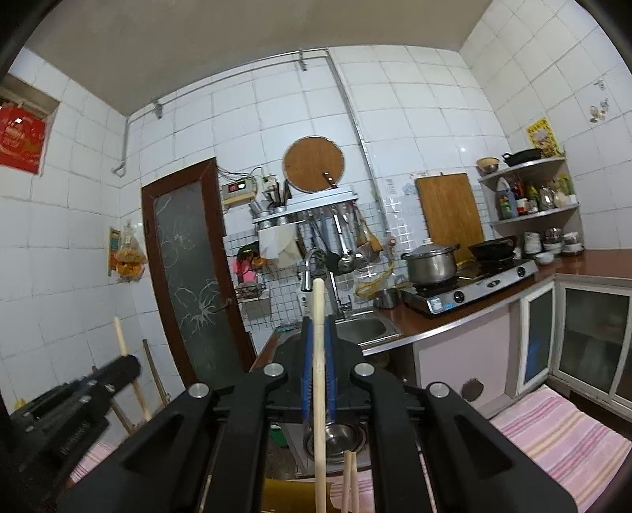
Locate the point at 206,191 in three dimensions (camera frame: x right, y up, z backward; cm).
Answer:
(-71.2, 43.1, -141.1)

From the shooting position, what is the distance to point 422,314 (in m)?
1.00

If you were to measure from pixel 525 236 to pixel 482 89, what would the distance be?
137.6 cm

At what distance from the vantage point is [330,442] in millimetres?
935

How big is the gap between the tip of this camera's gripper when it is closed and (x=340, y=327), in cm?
106.8

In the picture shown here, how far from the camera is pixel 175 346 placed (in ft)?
4.71

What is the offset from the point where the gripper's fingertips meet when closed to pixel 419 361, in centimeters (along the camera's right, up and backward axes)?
(39.9, -36.3, -70.0)

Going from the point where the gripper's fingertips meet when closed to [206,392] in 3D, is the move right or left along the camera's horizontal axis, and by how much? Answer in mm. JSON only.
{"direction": "left", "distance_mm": 35}

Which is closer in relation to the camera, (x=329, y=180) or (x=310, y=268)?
(x=310, y=268)

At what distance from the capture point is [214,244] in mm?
1414

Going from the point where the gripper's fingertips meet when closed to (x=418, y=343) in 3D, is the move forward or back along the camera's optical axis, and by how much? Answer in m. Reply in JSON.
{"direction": "forward", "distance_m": 0.697}

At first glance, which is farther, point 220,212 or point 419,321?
point 220,212

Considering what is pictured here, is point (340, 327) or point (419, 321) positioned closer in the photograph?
point (419, 321)

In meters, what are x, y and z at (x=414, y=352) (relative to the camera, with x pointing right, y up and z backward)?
(0.370, -0.354, -0.823)

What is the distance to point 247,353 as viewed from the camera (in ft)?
4.64

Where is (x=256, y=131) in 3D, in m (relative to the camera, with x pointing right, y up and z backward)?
(-0.394, 0.836, -1.408)

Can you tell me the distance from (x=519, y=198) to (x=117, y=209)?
9.574 feet

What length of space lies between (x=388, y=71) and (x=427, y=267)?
155.2 centimetres

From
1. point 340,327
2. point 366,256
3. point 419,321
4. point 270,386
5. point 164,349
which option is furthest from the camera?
point 164,349

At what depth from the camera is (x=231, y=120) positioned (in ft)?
4.63

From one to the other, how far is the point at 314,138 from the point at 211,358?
1585 millimetres

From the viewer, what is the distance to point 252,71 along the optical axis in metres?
1.41

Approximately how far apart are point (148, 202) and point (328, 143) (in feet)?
4.37

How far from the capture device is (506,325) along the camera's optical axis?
2.898ft

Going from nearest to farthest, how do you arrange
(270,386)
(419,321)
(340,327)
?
(270,386) → (419,321) → (340,327)

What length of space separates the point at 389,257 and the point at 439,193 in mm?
548

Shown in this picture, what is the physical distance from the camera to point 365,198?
1.40 metres
